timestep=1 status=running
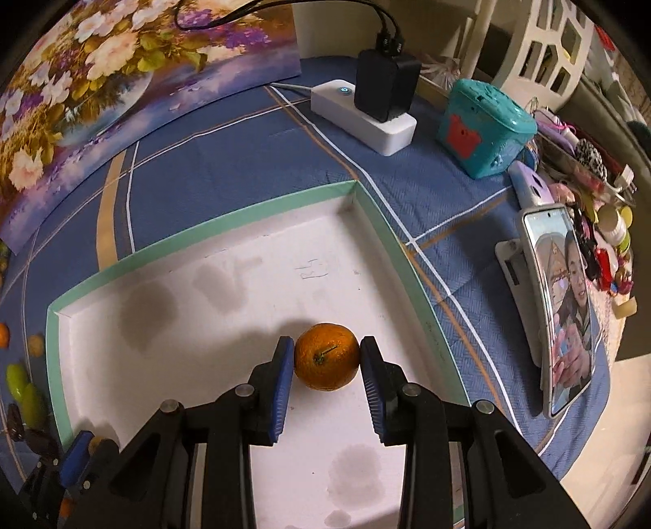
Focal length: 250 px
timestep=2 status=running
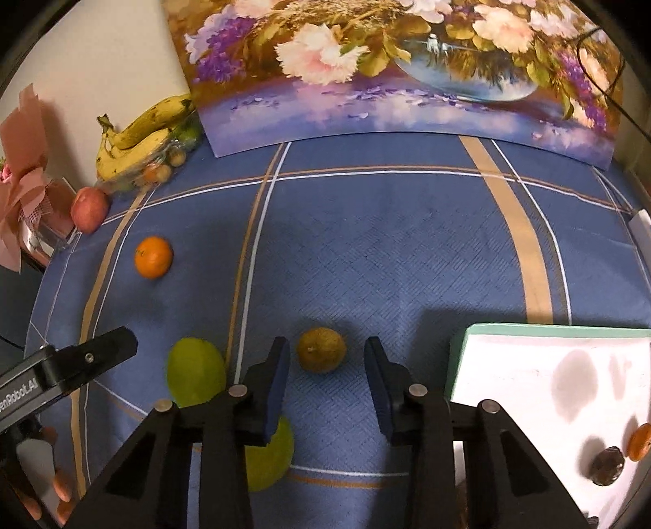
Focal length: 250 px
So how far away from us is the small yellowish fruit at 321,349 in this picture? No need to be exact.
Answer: around 13 centimeters
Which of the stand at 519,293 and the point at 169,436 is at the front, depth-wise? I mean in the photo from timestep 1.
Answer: the point at 169,436
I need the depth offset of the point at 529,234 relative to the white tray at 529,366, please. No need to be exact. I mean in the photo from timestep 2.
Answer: around 3 centimeters
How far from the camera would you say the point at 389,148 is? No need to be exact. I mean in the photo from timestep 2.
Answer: around 21 centimeters
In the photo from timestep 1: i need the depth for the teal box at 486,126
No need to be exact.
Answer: around 15 centimeters
